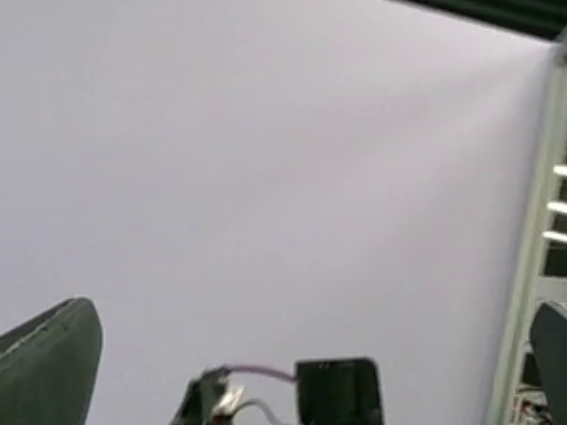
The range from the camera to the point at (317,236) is 93.6 centimeters.
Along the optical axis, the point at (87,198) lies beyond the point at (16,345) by 83.3 centimeters.
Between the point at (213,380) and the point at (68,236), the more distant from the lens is the point at (68,236).
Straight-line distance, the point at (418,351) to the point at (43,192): 50.7 centimeters.
